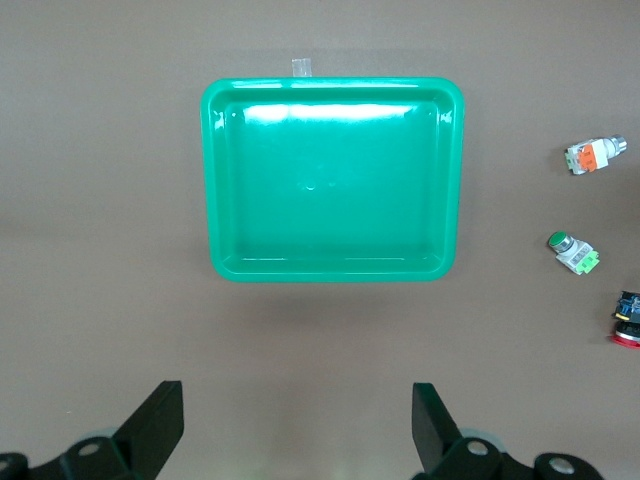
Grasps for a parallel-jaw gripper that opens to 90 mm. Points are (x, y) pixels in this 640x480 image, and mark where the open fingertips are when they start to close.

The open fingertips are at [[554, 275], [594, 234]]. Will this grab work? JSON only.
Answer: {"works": true}

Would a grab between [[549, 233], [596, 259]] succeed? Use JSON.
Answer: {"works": true}

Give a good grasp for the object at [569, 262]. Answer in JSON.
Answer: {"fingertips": [[553, 266], [585, 235]]}

